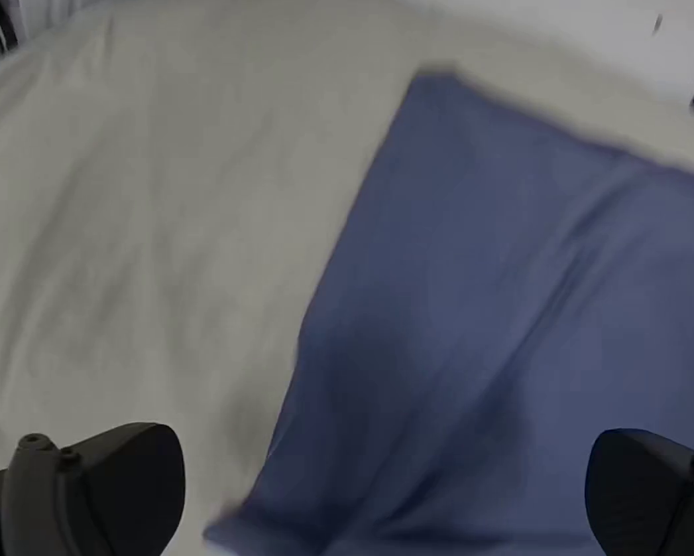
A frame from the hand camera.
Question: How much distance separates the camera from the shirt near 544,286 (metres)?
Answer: I'd say 0.252 metres.

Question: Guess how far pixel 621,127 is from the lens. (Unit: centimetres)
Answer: It's 46.0 centimetres away.

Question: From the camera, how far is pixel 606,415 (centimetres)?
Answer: Roughly 19.9 centimetres from the viewpoint.

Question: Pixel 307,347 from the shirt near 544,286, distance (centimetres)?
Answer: Approximately 17.4 centimetres.

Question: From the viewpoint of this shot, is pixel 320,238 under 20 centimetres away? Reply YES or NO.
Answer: NO

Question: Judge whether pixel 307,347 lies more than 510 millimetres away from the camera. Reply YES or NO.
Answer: NO

